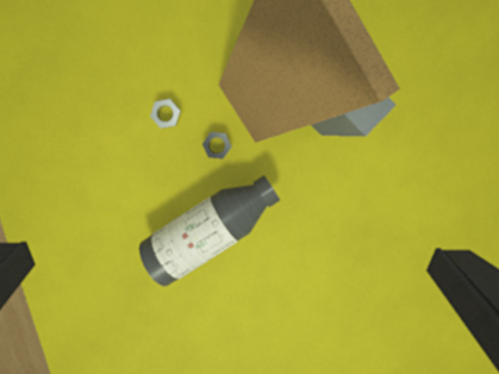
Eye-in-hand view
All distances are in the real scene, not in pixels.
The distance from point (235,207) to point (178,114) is 10.8 centimeters.
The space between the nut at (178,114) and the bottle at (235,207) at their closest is 7.8 centimeters.
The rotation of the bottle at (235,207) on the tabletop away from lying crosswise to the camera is 33 degrees.
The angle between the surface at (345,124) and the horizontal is 89 degrees.
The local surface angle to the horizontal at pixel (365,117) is 0 degrees.
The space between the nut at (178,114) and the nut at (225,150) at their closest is 3.2 centimeters.
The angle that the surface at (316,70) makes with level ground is 80 degrees.
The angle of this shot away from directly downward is 10 degrees.
